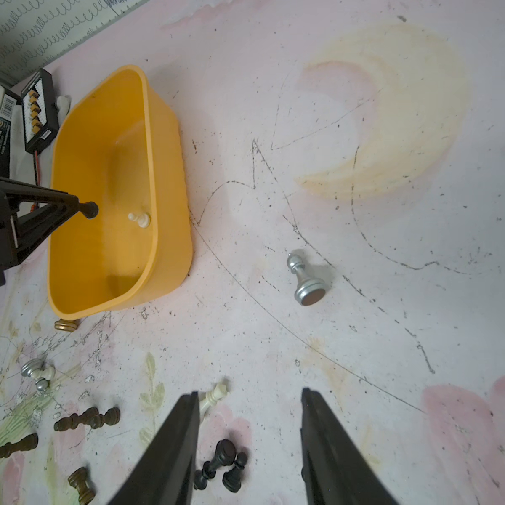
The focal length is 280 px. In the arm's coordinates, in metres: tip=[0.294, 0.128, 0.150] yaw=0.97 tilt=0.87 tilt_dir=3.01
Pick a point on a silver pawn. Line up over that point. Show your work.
Silver pawn: pixel (305, 280)
Where the gripper would land: (332, 368)
Gap right in the image ≈ -0.010 m
Gap up in the image ≈ 0.060 m
Image right, in the arm's axes = (cos(yaw), sin(yaw)) = (cos(0.97), sin(0.97)) = (0.565, 0.825)
Image up, in the arm's axes = (-sin(yaw), cos(yaw)) = (-0.825, 0.565)
Move = gap right × image right + gap up × image up = -0.010 × (0.565, 0.825) + 0.060 × (-0.825, 0.565) = (-0.055, 0.026) m
New position = tip + move = (0.294, 0.128) + (-0.055, 0.026) = (0.239, 0.154) m
Distance to move = √((-0.055)² + 0.026²) = 0.061 m
Lined up before moving (within 0.02 m)? 0.061 ≥ 0.02, so no
